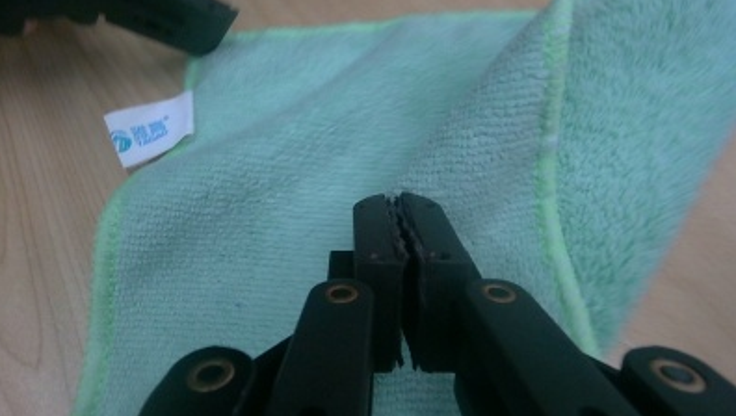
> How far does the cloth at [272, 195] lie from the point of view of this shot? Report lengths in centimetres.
I'd estimate 12.1 centimetres.
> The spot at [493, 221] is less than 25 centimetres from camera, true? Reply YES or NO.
YES
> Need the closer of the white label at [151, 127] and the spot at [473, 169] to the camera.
The spot at [473, 169].
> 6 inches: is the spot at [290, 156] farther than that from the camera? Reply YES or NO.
NO
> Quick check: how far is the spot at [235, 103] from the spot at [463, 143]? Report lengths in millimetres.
I'd say 96 millimetres.
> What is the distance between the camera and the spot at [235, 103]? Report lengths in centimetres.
Its depth is about 15.7 centimetres.
